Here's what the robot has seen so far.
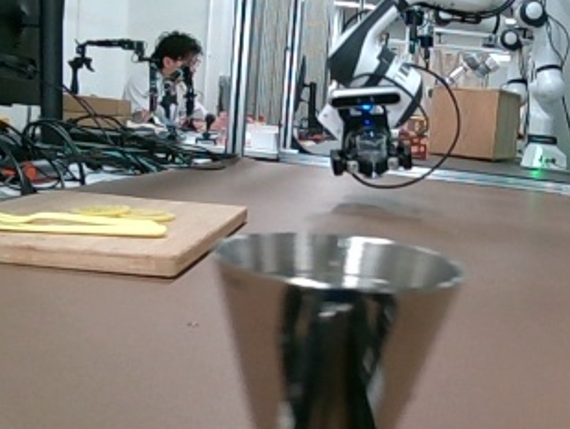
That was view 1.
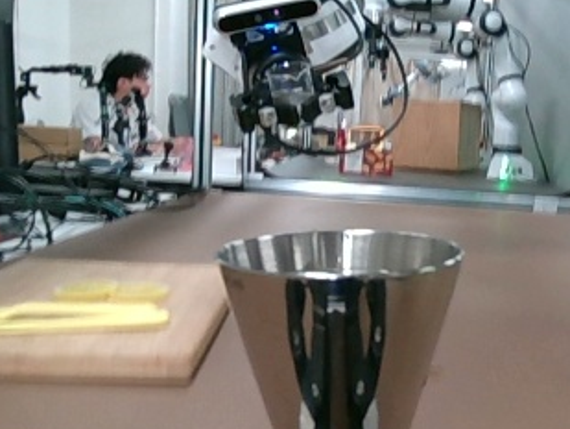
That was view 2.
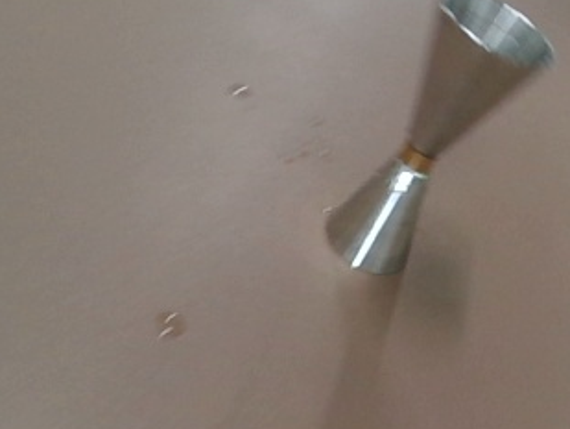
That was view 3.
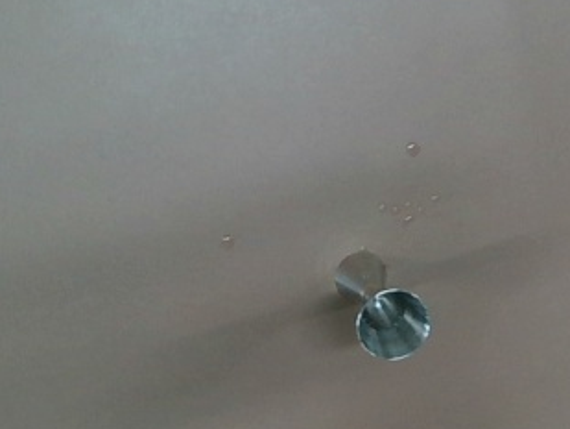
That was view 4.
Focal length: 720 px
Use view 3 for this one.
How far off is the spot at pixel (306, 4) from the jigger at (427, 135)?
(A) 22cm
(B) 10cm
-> (A)
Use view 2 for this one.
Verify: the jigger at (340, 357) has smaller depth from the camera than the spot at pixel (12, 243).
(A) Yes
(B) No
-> (A)
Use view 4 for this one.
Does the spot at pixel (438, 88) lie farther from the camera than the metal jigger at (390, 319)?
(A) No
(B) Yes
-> (B)
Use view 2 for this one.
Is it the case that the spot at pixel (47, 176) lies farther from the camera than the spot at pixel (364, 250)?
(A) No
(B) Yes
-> (B)
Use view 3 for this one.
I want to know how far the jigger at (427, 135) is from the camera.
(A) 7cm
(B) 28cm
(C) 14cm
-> (B)
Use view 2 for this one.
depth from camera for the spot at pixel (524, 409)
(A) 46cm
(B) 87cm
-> (A)
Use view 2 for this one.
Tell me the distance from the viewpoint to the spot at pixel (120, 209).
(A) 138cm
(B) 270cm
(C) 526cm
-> (A)
